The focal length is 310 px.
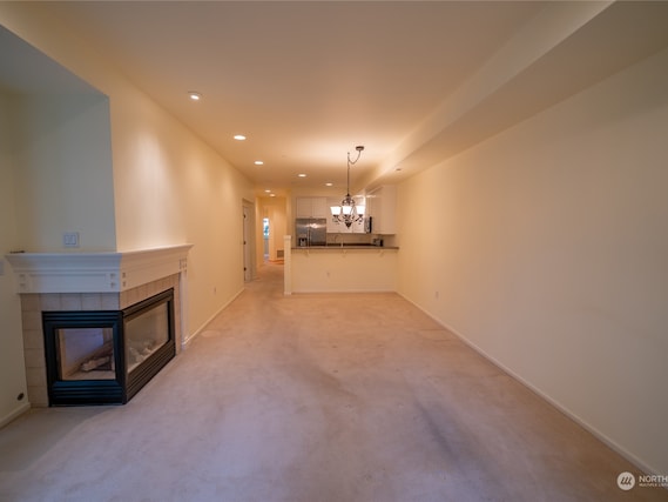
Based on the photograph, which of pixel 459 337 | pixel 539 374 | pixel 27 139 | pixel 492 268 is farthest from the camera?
pixel 459 337

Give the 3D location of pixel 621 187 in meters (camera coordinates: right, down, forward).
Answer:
(1.77, -0.39, 1.94)

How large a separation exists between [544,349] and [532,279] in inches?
23.0

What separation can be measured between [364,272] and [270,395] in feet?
14.6

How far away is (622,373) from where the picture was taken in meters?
1.94

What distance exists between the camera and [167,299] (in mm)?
3164

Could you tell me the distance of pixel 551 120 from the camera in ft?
8.08

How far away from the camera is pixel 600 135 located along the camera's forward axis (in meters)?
2.07

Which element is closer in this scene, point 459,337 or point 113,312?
point 113,312

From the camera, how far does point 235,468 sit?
1751 mm

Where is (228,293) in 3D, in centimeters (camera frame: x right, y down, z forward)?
(-192, 77, 556)

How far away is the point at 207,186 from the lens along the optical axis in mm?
4374

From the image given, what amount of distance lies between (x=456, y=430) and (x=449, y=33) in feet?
8.47

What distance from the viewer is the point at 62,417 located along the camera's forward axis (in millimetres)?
2212

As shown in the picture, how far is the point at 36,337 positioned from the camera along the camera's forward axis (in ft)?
7.49

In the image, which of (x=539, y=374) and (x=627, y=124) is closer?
(x=627, y=124)

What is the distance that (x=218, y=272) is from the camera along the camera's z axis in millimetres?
4978

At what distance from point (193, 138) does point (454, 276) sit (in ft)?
12.5

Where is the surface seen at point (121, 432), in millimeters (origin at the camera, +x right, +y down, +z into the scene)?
(-1437, 1221, 2060)

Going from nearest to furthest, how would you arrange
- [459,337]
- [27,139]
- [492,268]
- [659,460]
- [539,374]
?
1. [659,460]
2. [27,139]
3. [539,374]
4. [492,268]
5. [459,337]

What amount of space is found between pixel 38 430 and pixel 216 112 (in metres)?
2.97

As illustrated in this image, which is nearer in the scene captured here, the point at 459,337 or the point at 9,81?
the point at 9,81

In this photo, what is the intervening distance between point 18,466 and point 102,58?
2.65m
